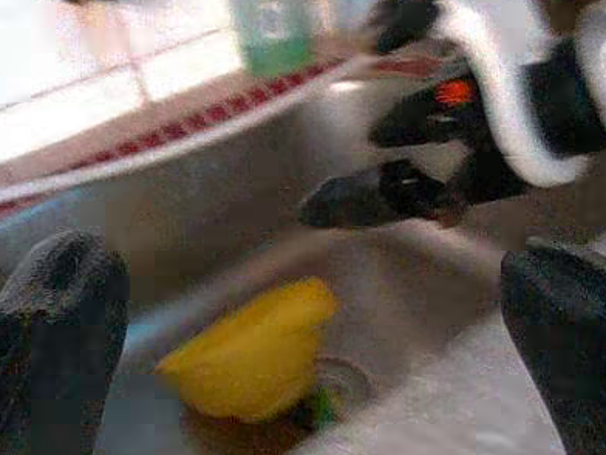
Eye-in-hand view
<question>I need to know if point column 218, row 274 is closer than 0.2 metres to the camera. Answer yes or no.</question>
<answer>No</answer>
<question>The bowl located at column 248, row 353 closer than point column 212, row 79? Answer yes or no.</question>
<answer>Yes</answer>
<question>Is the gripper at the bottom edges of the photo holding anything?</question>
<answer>No, its two fingers are apart with nothing held between them.</answer>
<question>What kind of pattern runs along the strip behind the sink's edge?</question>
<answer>A row of dark red squares</answer>
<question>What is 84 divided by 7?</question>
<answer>12</answer>
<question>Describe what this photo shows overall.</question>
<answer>The view looks down into a metal sink with a yellow object lying near the drain and something small and green beside it. Dark gripper fingers come in from both bottom corners, and another black and white robotic part reaches in from the upper right. The picture is blurry, with a tiled surface and a greenish container behind the sink.</answer>
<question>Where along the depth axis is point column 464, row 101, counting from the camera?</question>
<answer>0.253 metres</answer>
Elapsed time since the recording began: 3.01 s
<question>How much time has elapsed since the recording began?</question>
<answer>3.01 seconds have elapsed since the recording began.</answer>
